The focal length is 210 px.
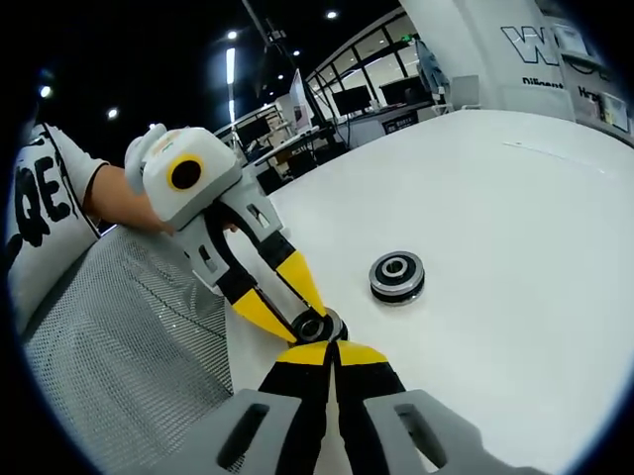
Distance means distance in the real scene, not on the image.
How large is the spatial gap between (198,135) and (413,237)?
205mm

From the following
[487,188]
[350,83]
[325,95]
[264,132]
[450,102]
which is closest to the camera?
[487,188]

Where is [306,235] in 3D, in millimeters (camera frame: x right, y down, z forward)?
(-29, -11, 291)

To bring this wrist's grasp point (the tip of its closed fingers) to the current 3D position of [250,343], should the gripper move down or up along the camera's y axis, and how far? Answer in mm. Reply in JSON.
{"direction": "down", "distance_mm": 32}

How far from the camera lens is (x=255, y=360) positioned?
0.495 feet

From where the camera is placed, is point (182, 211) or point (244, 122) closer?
point (182, 211)

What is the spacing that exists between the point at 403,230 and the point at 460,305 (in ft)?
0.360

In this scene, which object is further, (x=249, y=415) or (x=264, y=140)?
(x=264, y=140)

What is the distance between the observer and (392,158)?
0.420m

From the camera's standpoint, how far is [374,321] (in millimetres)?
142

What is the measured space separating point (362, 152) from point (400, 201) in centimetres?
37.5

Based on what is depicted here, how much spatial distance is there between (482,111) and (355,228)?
38.12 inches

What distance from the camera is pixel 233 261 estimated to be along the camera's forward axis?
148 mm

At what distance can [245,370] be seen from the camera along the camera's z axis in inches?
5.67

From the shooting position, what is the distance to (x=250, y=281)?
0.137 m

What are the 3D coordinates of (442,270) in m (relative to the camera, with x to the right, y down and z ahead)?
(0.092, 0.022, 0.150)

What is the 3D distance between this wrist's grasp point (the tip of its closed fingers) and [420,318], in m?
0.061

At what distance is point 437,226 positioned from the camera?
0.633 ft

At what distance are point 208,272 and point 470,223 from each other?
23.8cm

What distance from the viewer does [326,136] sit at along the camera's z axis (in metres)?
0.759

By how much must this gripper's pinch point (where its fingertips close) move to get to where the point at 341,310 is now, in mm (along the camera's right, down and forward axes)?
(7, -7, 38)

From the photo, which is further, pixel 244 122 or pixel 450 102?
pixel 244 122

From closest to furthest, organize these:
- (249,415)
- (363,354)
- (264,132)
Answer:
(249,415) → (363,354) → (264,132)

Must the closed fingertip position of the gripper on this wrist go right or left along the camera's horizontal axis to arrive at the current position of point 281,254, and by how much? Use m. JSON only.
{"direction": "left", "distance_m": 0.036}

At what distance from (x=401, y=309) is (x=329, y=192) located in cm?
29.8

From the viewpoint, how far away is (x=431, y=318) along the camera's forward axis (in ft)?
0.404

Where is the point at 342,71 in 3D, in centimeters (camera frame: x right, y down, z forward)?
(29.6, -341.4, 313.0)
